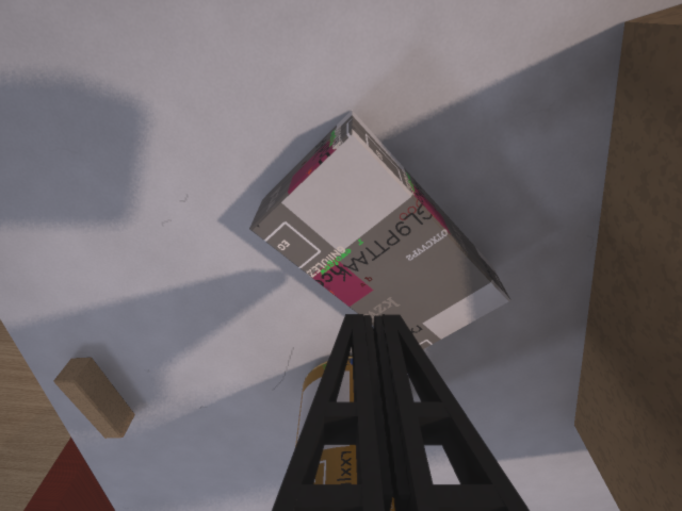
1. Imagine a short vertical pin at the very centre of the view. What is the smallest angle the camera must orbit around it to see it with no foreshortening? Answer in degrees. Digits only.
55
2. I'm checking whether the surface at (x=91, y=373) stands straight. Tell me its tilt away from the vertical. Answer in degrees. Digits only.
0
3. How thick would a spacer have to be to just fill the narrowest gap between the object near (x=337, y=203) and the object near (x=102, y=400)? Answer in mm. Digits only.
129
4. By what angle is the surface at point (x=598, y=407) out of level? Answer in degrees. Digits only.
90
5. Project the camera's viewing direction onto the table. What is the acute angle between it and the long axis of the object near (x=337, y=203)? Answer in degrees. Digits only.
46
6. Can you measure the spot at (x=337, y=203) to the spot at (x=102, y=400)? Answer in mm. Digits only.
170
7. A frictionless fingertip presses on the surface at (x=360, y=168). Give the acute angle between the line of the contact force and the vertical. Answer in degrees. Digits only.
0
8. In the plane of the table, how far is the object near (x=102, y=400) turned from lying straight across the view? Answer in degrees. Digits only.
85
